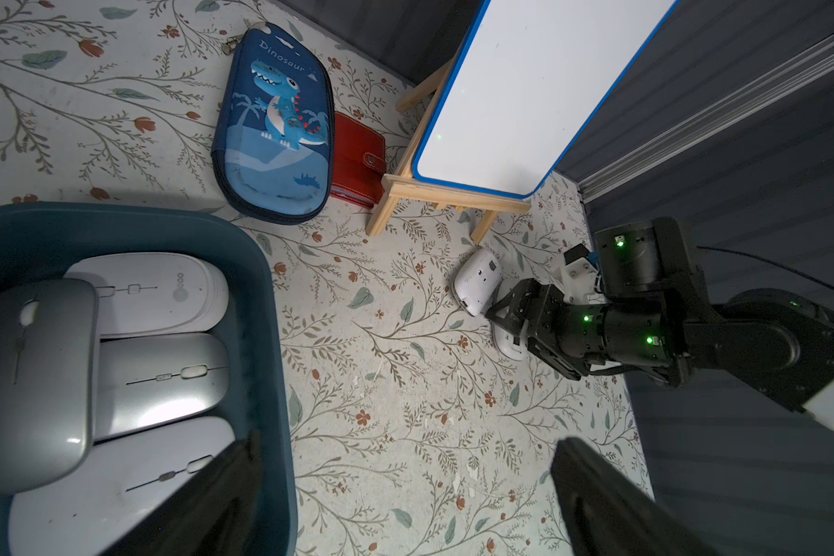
Q1. What's the approach distance from the fingertips to the box near (265,288)? Use cm.
A1. around 14.1cm

Q2. need to line the fingers up with the box near (265,288), which way, left or right?
A2. left

